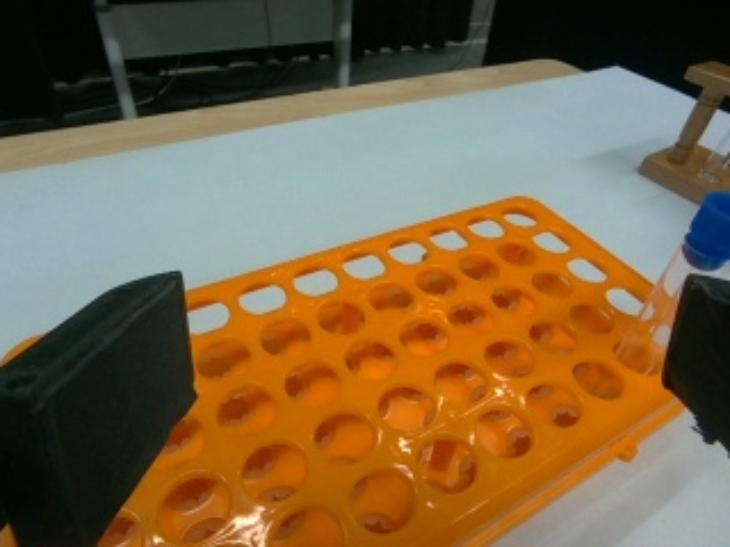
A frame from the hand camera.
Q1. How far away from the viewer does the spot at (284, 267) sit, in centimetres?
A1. 20.7

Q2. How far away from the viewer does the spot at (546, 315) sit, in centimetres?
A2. 19.6

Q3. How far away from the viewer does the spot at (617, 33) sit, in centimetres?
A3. 110.0

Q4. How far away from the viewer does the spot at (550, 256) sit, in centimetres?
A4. 22.5

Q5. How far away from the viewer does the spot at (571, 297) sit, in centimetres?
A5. 20.5

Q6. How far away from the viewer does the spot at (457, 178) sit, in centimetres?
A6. 36.8

